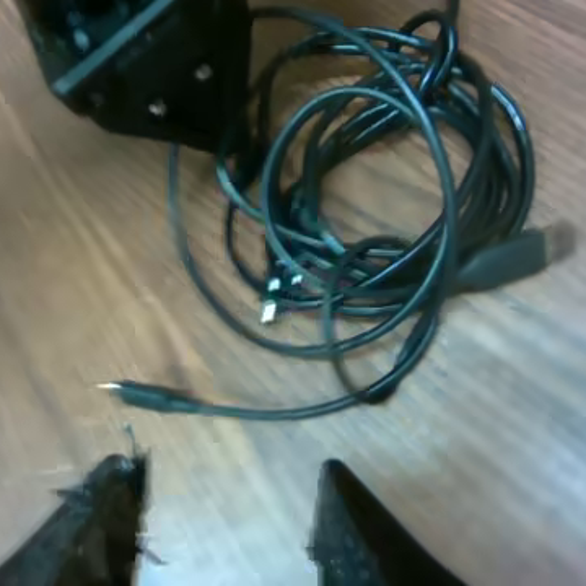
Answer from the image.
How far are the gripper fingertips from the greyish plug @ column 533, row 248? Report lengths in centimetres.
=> Roughly 14.9 cm.
